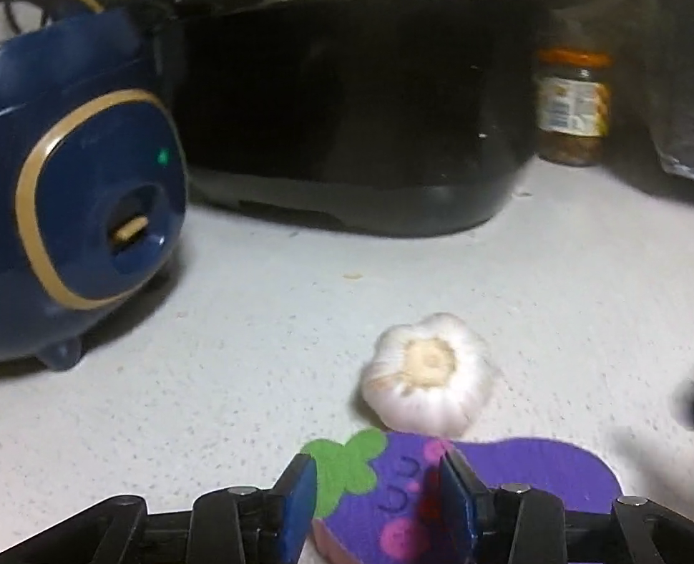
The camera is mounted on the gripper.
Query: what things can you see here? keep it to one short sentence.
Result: there's a garlic bulb, a purple eggplant-shaped toy, a navy appliance, a big black appliance and a small jar on a speckled white counter.
Query: camera to the black cooker at [359, 109] distance pls
(in millimeters) Leave out the unit.
Result: 330
Query: Along the viewing direction, how far away is point [23, 230] (millimeters)? Leave out the unit.
Result: 212
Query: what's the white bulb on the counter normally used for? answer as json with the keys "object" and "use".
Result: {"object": "garlic bulb", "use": "flavouring food"}
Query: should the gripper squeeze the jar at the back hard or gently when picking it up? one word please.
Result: gently
Query: Which has the lower depth value, point [537, 261] or point [138, 187]?
Result: point [138, 187]
Query: From where the camera sits, does the navy rice cooker at [16, 173] lie nearer than the jar at [574, 105]?
Result: Yes.
